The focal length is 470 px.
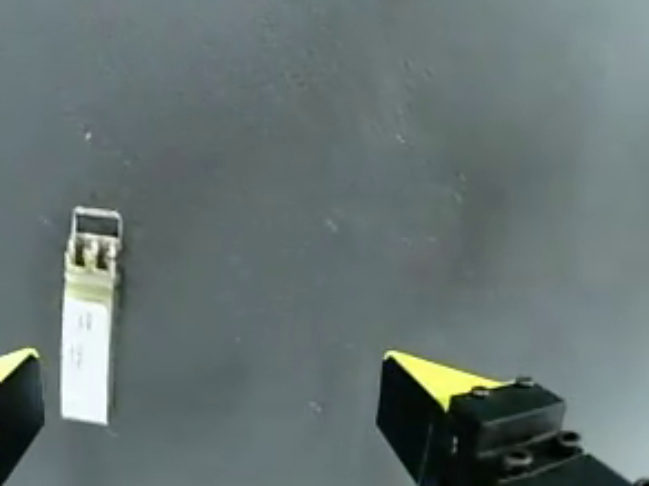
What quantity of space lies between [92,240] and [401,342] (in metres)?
0.101

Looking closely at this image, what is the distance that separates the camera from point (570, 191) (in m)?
0.163

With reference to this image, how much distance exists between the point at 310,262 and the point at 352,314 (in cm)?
2.2

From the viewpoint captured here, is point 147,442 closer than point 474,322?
Yes

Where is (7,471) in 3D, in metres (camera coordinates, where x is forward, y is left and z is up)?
(0.074, 0.063, -0.052)

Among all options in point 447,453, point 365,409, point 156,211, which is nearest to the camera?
point 447,453

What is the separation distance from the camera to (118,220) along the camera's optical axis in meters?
0.123

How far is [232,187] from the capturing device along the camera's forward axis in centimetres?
13.2

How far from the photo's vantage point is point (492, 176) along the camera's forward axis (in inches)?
6.04

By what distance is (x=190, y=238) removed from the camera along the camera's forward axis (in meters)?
0.130

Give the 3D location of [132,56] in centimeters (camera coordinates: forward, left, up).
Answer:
(12.0, 5.4, 5.4)

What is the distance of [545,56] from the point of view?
156 mm

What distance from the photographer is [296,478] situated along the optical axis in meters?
0.147

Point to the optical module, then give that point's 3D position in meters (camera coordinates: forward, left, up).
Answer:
(87,333), at (0.120, 0.066, -0.028)

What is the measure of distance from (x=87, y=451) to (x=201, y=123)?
4.42 inches

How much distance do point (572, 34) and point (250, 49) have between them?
13.3cm

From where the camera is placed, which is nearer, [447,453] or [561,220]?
[447,453]

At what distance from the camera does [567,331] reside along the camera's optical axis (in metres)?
0.170
